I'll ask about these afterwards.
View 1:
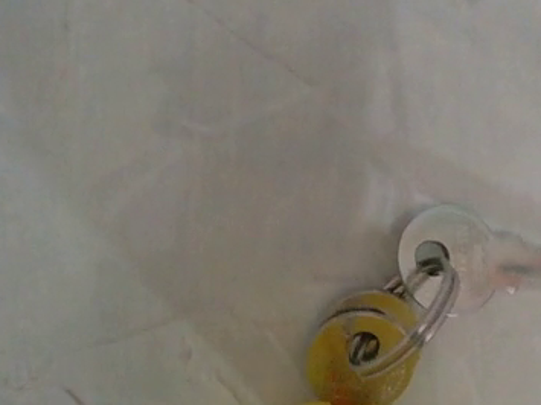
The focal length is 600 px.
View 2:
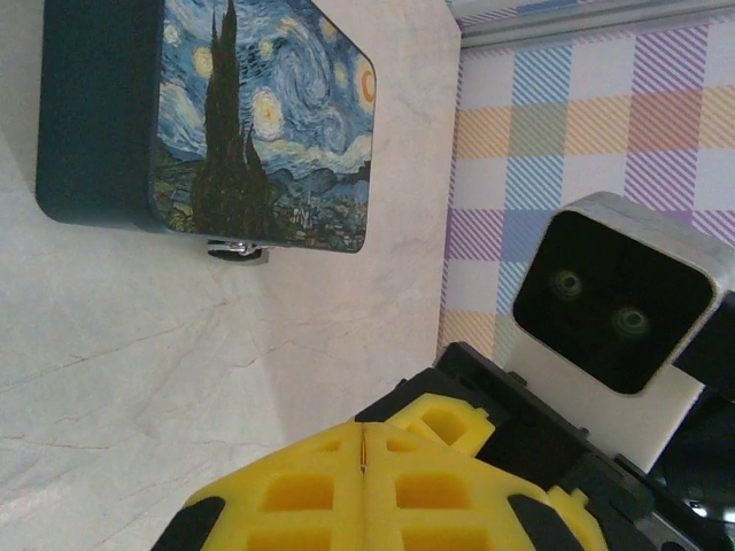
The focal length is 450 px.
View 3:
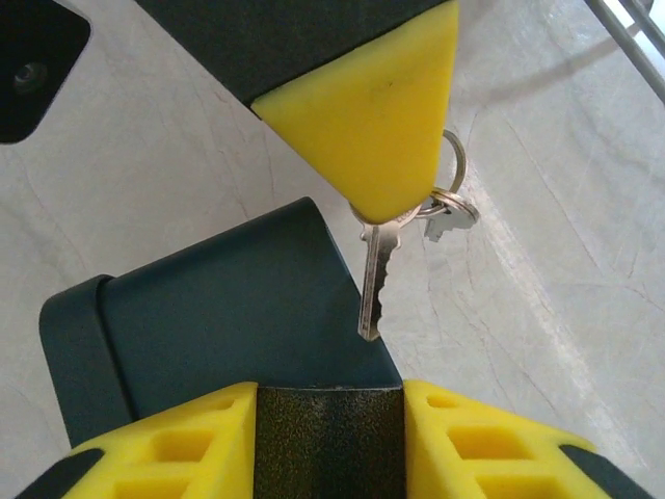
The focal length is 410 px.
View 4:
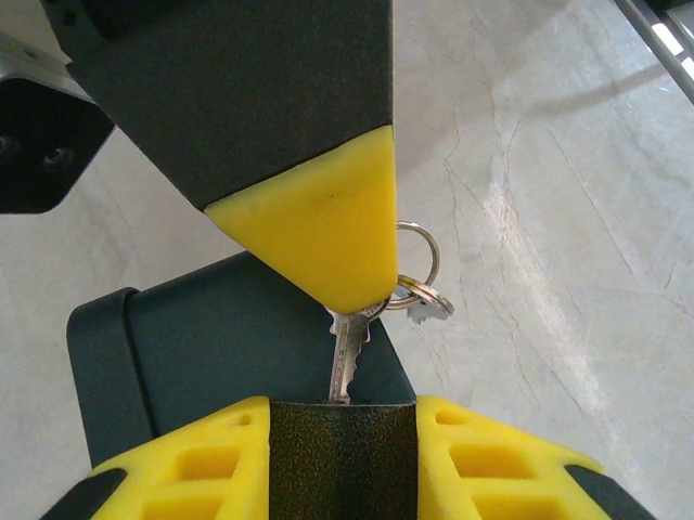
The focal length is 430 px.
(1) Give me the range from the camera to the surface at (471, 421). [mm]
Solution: Around 78 millimetres.
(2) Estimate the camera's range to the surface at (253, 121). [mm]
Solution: 68 millimetres from the camera.
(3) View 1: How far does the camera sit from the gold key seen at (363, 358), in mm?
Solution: 90 millimetres.
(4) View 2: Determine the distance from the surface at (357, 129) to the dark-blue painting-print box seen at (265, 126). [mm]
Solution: ~92 millimetres
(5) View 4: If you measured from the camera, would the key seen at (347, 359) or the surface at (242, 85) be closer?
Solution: The surface at (242, 85) is the nearer one.
